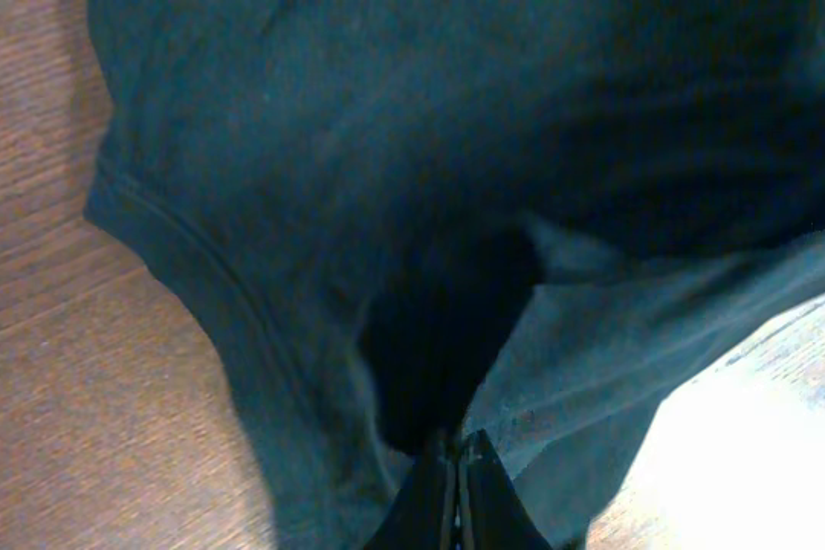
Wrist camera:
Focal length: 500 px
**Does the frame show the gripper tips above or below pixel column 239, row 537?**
Above.

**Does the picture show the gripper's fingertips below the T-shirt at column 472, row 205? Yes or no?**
Yes.

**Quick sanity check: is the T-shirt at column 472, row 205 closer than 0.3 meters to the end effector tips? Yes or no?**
Yes.

